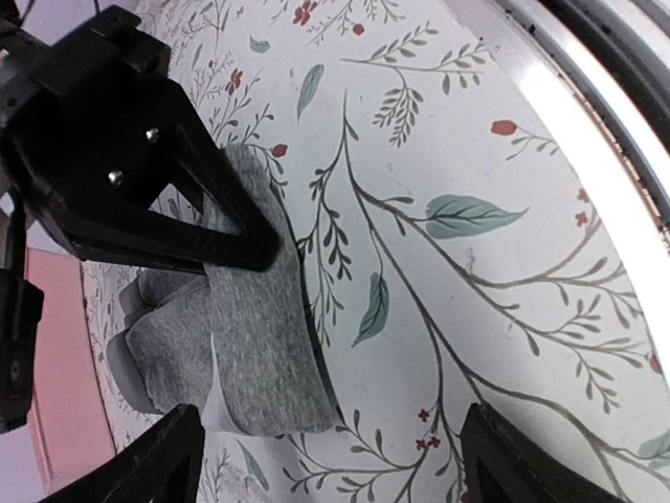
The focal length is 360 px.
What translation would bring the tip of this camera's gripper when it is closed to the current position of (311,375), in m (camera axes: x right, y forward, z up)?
(-0.008, 0.026, 0.007)

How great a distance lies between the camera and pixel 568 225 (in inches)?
3.46

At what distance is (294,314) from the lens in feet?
0.419

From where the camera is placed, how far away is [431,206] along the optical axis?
0.117 metres

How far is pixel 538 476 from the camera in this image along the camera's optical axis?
0.178ft

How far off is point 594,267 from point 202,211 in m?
0.146

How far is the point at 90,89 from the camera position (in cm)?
8.6

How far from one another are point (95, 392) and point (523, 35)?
46.2cm

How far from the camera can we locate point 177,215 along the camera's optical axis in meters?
0.227

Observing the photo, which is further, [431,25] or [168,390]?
[168,390]

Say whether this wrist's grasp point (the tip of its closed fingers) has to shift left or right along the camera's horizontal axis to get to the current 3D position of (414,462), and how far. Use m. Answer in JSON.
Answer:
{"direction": "right", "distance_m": 0.029}

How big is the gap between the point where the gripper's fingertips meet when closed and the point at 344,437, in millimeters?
41

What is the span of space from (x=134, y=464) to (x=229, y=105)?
199 mm

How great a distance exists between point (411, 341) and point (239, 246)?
6.9cm

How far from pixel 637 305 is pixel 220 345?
0.133m

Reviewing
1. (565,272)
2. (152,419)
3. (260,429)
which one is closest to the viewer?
(565,272)

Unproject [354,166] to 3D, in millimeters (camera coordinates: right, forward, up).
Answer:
(9, 139, 32)

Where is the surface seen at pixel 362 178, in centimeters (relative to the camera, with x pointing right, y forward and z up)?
(1.2, 13.6, 2.6)

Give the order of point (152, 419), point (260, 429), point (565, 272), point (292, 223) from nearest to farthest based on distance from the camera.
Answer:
1. point (565, 272)
2. point (260, 429)
3. point (292, 223)
4. point (152, 419)

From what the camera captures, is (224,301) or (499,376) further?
(224,301)

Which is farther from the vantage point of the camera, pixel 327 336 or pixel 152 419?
pixel 152 419

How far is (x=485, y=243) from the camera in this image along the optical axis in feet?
0.341

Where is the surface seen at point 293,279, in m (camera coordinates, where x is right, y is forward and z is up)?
(-0.015, 0.137, -0.013)

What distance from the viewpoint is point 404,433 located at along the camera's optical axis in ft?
0.367

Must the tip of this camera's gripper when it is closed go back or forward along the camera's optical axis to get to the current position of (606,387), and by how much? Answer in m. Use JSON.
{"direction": "back", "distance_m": 0.019}

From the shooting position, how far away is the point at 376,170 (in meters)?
0.132

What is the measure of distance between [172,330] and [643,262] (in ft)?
0.649
